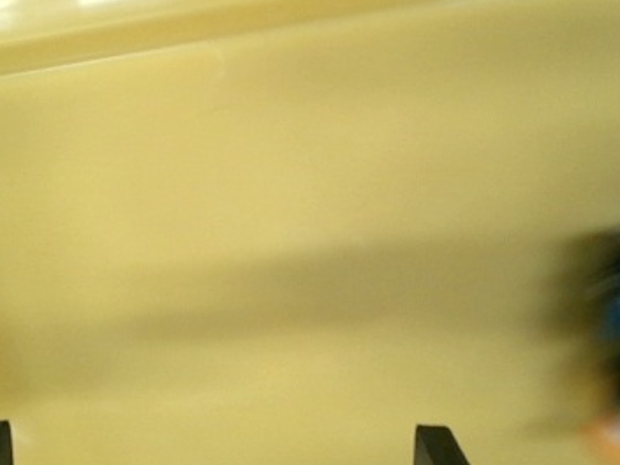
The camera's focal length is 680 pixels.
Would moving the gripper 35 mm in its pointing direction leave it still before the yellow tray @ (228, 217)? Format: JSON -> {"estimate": true}
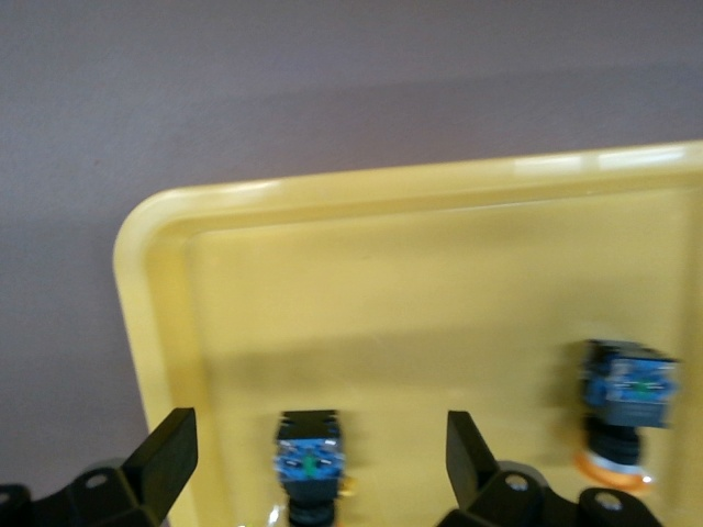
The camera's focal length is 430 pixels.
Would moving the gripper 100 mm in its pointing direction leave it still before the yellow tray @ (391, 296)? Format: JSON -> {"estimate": false}
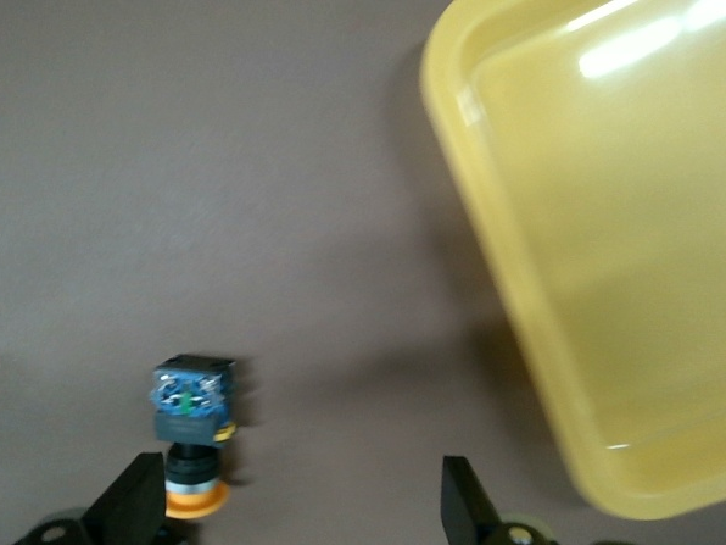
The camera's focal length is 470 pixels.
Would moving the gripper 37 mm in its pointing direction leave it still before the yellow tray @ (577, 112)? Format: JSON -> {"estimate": true}
